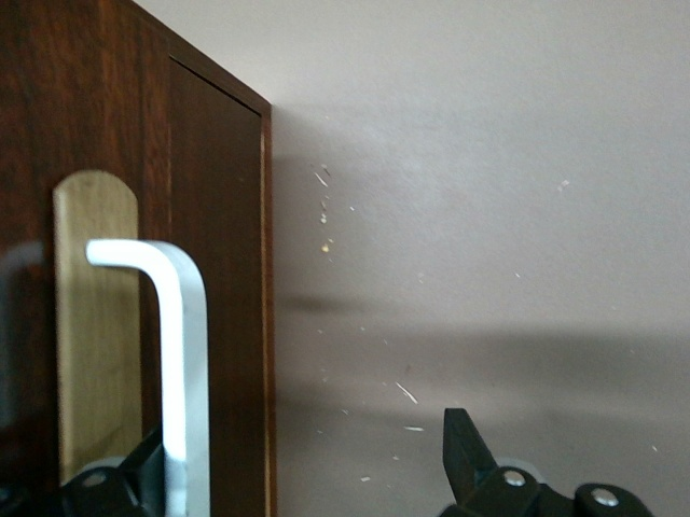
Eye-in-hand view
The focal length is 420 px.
Of the two, the spot at pixel (82, 17) and the spot at pixel (306, 404), which is closest to the camera? the spot at pixel (82, 17)
From the camera's viewpoint, is the spot at pixel (370, 493) closer in than the spot at pixel (175, 357)? no
Depth of the spot at pixel (184, 309) from the viewer? A rough figure will do. approximately 0.12 metres
Measure the spot at pixel (511, 260) to the spot at pixel (184, 178), straight line. A rough figure will do. approximately 0.18 metres
For this image, determine the depth of the spot at pixel (184, 178). A rough figure will do. approximately 0.19 metres
Estimate how far from the lens the spot at pixel (511, 260) is. A rough figure will do. approximately 0.24 metres
